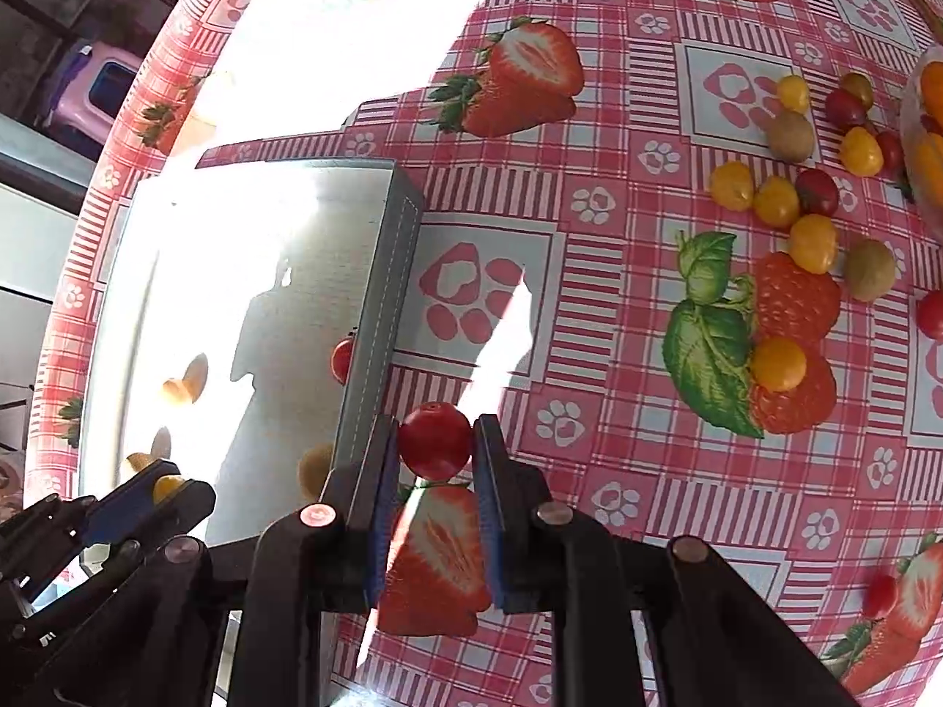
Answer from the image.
<question>Does the red cherry tomato measure wider than 40 millimeters across?
1: No
2: Yes</question>
<answer>1</answer>
<question>Tell me which of the strawberry-print pink tablecloth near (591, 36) and the red cherry tomato sits nearer to the lens.
1: the strawberry-print pink tablecloth
2: the red cherry tomato</question>
<answer>2</answer>
